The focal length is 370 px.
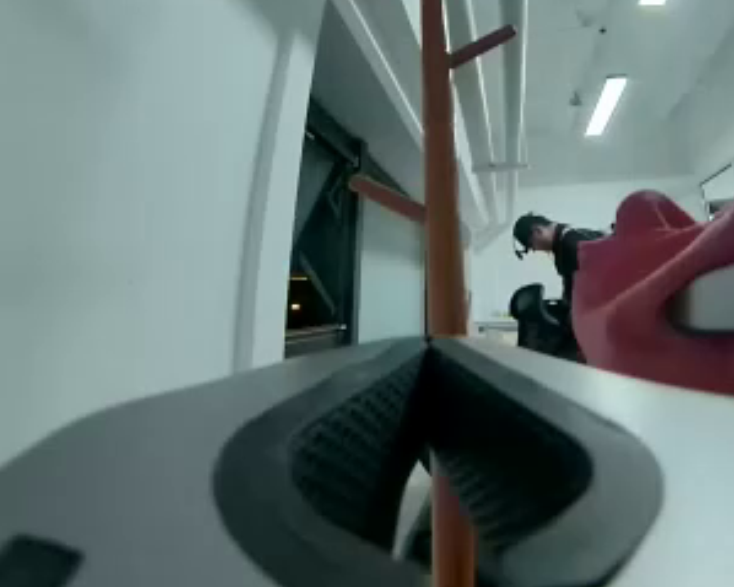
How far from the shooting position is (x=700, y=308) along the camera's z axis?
112 millimetres

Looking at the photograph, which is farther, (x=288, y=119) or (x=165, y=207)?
(x=288, y=119)

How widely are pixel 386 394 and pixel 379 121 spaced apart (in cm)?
152.8

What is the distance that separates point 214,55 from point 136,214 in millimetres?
280

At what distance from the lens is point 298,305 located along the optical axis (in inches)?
55.58

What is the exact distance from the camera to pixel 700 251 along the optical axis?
116mm

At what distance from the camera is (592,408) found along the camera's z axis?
2.68 inches

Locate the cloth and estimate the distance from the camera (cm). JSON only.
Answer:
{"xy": [666, 295], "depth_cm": 12.7}

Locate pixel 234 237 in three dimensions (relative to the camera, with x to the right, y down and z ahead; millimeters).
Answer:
(-224, -86, 619)

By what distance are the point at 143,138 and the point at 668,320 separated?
54.6cm

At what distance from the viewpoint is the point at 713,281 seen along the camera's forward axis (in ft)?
0.347

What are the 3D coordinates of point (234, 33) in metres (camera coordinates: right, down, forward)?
(-0.243, -0.416, 0.510)

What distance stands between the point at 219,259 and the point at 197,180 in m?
0.132

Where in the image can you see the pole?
[438,101]

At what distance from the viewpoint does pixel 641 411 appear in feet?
0.208

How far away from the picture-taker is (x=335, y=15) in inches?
33.07

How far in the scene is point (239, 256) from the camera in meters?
0.633

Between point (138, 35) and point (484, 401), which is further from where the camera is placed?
point (138, 35)

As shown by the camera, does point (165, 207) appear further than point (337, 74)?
No
